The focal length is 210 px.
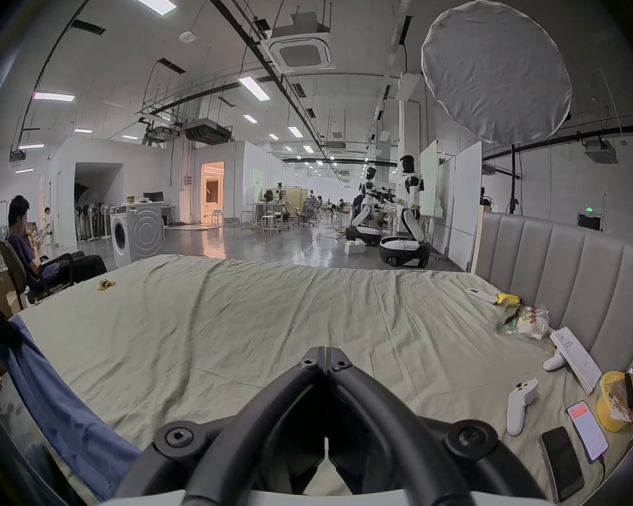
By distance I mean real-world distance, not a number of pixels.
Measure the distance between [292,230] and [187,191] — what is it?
437.0 centimetres

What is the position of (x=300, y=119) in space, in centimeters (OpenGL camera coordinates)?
(-62.5, 471.7, -656.0)

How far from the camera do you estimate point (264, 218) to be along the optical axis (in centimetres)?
560.4

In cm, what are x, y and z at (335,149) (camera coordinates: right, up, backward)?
(65.9, 383.6, -724.6)

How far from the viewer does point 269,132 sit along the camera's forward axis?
23.266 ft

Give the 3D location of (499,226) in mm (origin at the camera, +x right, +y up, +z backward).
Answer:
(830, 129, -726)

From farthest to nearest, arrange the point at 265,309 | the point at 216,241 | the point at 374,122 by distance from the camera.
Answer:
the point at 374,122, the point at 216,241, the point at 265,309

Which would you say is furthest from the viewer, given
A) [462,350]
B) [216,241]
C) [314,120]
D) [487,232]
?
[314,120]

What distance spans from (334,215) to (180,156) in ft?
19.277

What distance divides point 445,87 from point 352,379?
4.469 ft

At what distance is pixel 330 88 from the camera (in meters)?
5.544

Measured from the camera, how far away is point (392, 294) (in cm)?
72.2

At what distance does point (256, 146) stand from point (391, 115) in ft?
15.669

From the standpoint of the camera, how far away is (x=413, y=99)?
471.1 cm

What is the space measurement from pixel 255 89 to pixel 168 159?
15.329 feet

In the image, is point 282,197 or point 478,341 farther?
point 282,197

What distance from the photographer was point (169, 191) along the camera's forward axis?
629.8cm

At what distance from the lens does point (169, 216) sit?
6.350m

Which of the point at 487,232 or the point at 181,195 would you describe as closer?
the point at 487,232

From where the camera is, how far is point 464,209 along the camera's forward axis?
246.5cm

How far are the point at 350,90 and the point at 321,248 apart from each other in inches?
215.17

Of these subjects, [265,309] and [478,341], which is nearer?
[478,341]

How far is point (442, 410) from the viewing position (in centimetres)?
25.0
